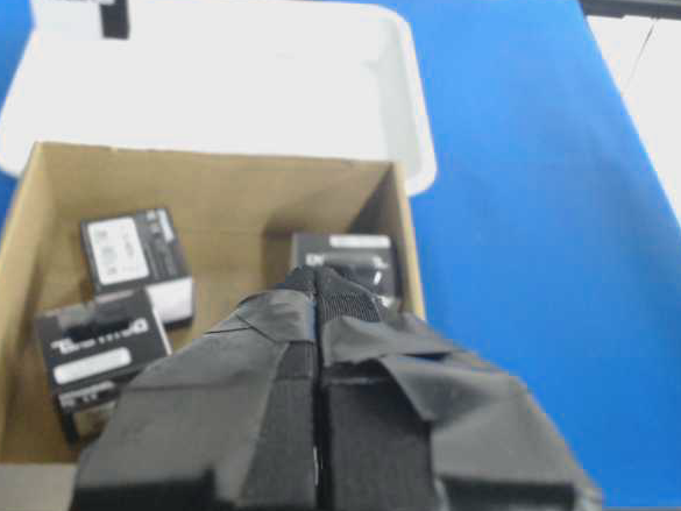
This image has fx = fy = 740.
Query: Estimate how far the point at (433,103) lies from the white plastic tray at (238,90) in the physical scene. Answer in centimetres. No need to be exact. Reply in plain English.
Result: The distance is about 15 centimetres.
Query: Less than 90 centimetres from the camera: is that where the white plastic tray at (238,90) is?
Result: Yes
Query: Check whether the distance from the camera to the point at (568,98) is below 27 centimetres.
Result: No
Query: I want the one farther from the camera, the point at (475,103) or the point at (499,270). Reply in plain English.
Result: That's the point at (475,103).
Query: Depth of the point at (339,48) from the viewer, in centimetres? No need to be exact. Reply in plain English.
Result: Looks like 58 centimetres.
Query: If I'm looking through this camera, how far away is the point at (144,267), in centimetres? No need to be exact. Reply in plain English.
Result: The point at (144,267) sits about 38 centimetres away.
